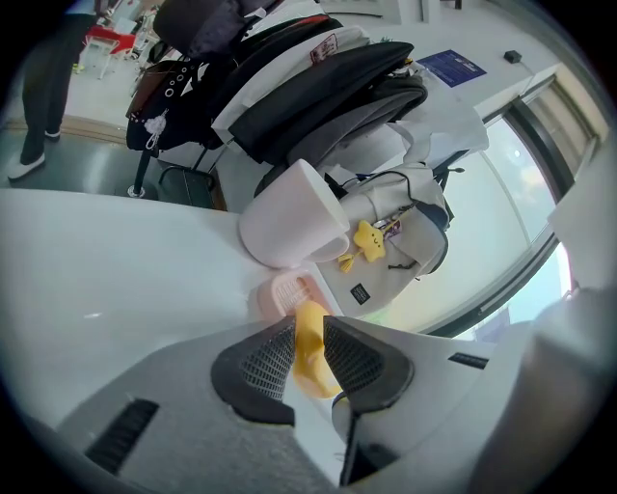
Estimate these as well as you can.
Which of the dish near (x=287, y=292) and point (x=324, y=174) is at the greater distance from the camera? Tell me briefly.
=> Point (x=324, y=174) lies farther out.
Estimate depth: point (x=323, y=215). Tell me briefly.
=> The depth is 11.2 cm.
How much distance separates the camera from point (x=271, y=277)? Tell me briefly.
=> 14.9 cm or so.
